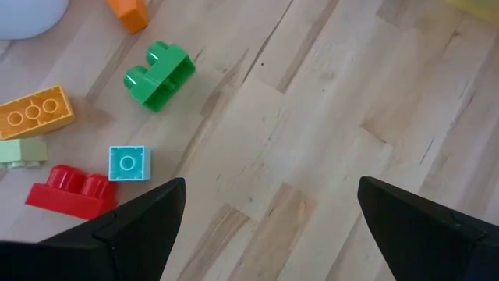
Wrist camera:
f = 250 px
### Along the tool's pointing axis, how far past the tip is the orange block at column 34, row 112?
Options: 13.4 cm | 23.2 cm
13.4 cm

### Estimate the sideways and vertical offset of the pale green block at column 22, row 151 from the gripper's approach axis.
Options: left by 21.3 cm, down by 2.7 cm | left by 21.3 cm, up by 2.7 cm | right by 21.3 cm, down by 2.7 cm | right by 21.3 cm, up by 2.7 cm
left by 21.3 cm, down by 2.7 cm

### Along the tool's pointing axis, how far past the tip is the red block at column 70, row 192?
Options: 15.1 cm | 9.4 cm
9.4 cm

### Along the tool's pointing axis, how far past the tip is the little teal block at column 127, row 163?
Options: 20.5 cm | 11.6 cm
11.6 cm

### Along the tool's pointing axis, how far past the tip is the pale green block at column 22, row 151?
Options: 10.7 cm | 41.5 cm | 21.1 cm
10.7 cm

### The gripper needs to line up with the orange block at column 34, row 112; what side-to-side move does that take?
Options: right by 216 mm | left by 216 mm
left by 216 mm

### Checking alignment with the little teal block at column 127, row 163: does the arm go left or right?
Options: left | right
left

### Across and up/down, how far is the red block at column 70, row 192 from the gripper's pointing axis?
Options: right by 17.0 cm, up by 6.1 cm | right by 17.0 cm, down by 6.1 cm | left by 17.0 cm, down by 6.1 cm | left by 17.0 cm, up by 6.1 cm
left by 17.0 cm, down by 6.1 cm

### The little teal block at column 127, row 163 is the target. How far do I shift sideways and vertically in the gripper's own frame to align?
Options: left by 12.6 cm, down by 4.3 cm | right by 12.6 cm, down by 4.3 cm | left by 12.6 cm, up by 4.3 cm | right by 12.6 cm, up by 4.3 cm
left by 12.6 cm, down by 4.3 cm

